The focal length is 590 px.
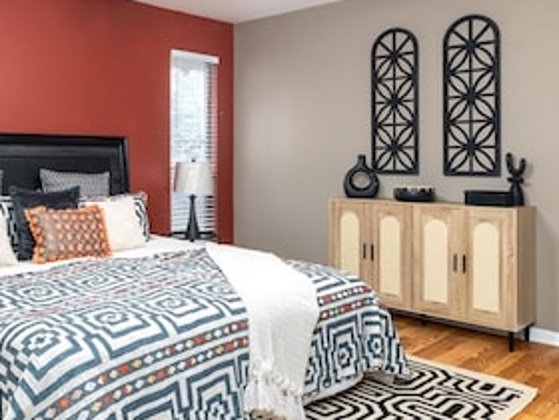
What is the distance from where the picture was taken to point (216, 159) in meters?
5.79

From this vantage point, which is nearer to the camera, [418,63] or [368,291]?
[368,291]

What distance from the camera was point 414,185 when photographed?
16.2 feet

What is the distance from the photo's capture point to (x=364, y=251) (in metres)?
4.83

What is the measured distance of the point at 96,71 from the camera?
4567 mm

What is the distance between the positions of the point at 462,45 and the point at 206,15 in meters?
2.23

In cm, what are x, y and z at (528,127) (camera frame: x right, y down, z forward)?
(164, -59, 445)

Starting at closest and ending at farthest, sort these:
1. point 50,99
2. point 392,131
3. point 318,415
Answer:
1. point 318,415
2. point 50,99
3. point 392,131

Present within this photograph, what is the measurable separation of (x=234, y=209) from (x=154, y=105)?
4.73 feet

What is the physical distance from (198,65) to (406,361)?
326cm

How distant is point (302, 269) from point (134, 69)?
257cm

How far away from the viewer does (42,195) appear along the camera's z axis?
11.7ft

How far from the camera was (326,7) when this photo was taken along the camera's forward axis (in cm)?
527

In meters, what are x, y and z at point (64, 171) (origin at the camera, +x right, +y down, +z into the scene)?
(-1.63, -0.29, 4.27)

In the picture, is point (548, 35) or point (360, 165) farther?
point (360, 165)

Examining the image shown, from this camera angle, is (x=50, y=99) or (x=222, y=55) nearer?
(x=50, y=99)

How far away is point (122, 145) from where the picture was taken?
4.76 meters

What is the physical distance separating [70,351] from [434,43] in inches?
148

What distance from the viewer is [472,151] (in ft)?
15.3

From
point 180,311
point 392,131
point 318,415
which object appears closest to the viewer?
point 180,311

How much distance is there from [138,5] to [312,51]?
1.60 meters

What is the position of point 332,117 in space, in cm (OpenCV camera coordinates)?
(43, -82, 532)

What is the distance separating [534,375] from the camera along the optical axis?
385 centimetres
